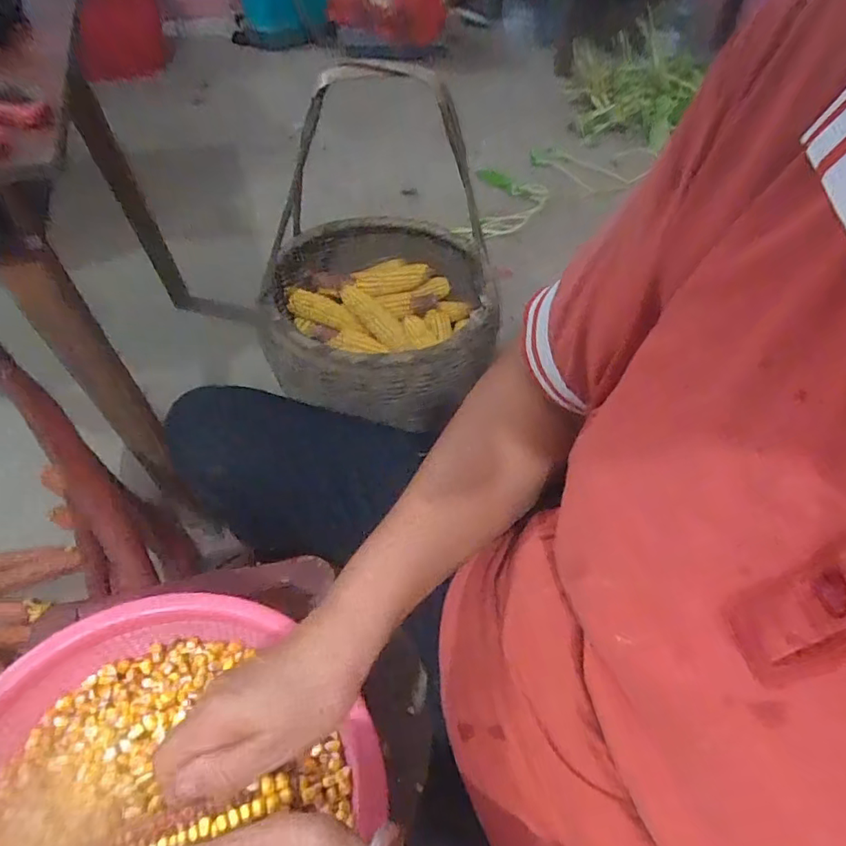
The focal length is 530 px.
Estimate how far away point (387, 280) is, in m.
1.01
